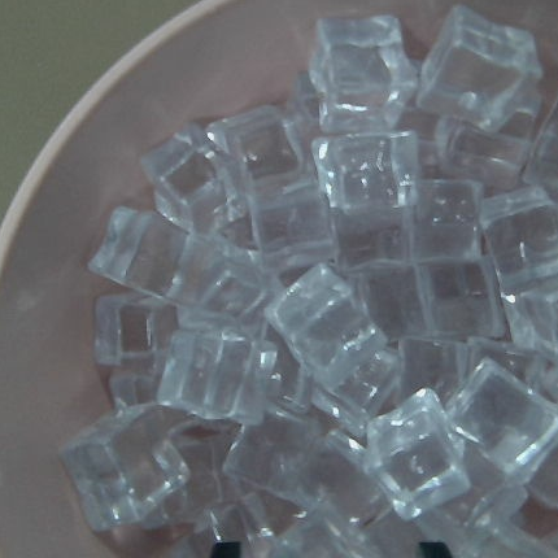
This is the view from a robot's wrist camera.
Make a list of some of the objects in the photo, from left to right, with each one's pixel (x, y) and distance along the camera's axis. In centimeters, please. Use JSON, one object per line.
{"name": "clear plastic cube", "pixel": [120, 470], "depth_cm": 15.0}
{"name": "clear plastic cube", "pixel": [197, 186], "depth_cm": 16.6}
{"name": "clear plastic cube", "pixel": [222, 374], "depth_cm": 16.1}
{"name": "clear plastic cube", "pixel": [291, 226], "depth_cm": 16.8}
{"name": "clear plastic cube", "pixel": [319, 317], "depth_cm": 16.4}
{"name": "clear plastic cube", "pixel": [356, 400], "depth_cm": 16.4}
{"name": "clear plastic cube", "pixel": [361, 70], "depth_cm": 15.9}
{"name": "clear plastic cube", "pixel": [365, 170], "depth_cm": 16.6}
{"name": "clear plastic cube", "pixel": [391, 295], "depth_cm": 17.0}
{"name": "clear plastic cube", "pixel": [413, 453], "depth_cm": 16.1}
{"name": "clear plastic cube", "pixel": [444, 218], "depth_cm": 17.1}
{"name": "clear plastic cube", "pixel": [461, 299], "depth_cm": 17.2}
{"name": "clear plastic cube", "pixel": [476, 70], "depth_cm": 15.6}

